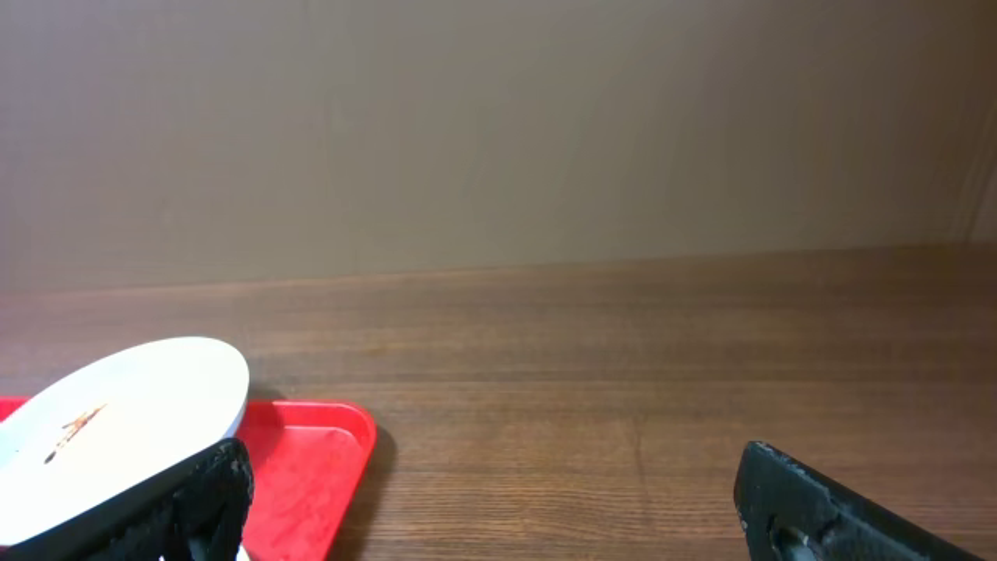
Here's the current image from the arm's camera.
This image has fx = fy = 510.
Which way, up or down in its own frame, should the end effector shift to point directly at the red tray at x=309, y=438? down
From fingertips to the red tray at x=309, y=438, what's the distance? 31.9 cm
